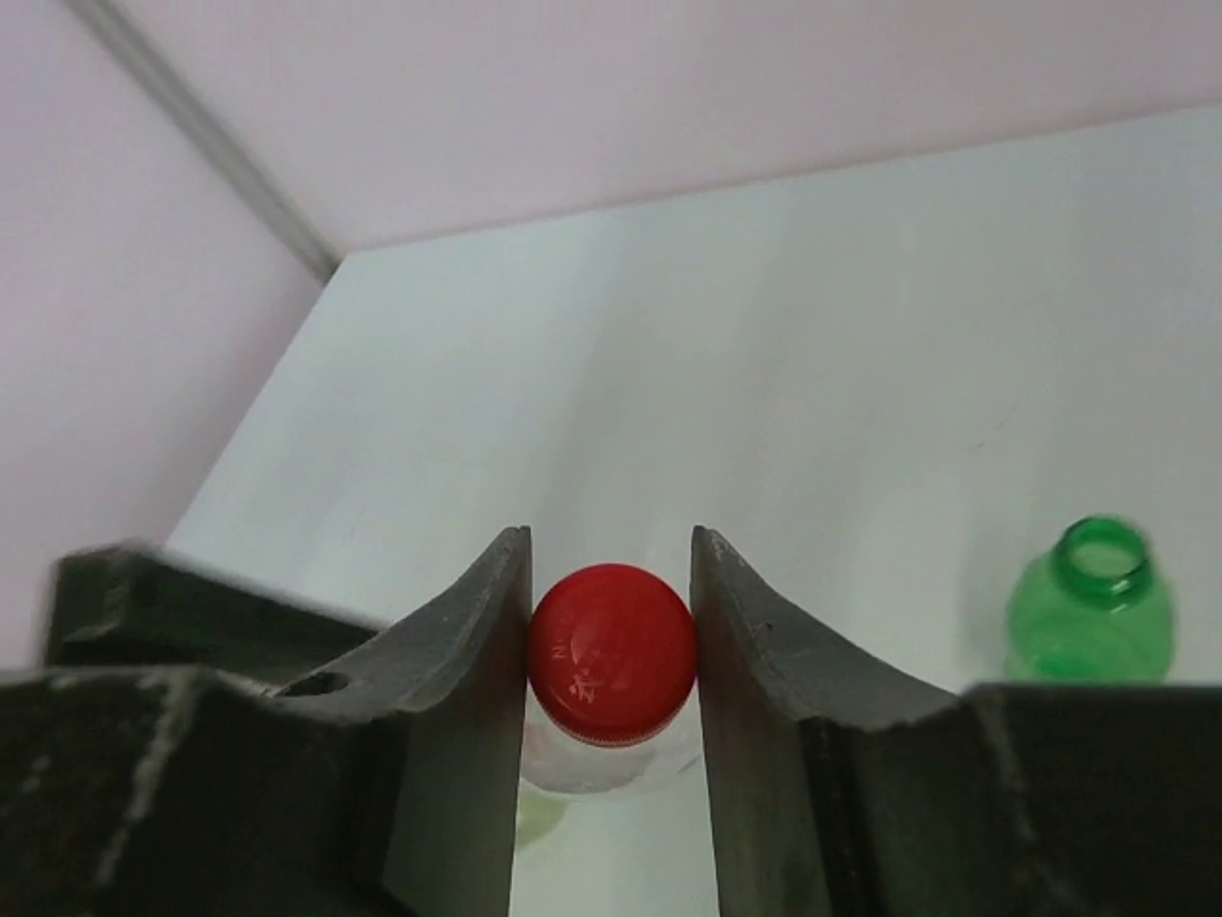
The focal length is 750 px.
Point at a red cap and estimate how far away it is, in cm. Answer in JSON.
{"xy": [613, 635], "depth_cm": 13.6}
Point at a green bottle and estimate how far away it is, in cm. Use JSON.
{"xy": [1093, 619], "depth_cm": 26.2}
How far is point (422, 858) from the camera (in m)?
0.069
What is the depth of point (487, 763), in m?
0.092
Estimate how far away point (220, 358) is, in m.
0.841
